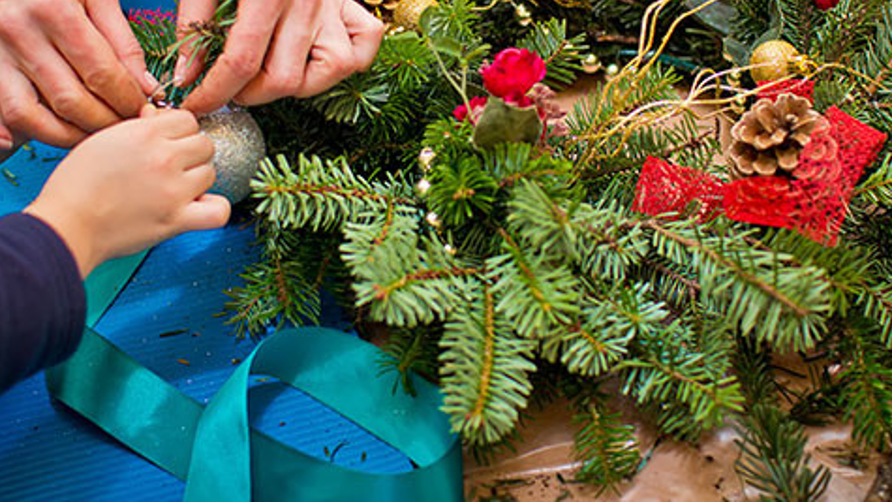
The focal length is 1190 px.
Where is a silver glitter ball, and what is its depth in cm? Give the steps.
Pixel: (233, 151)
Edge pixels: (230, 106), (237, 202)
Span in pixels = √((237 - 230)² + (202 - 106)²) = 96 px
Real span ≈ 4.7 cm
Depth = focal length × real span / span in pixels = 1190 × 4.7 / 96 = 58.3 cm
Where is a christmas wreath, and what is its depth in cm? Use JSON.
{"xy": [660, 160], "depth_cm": 56.5}
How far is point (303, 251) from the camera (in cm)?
59.8
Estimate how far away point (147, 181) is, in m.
0.52
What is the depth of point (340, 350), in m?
0.59
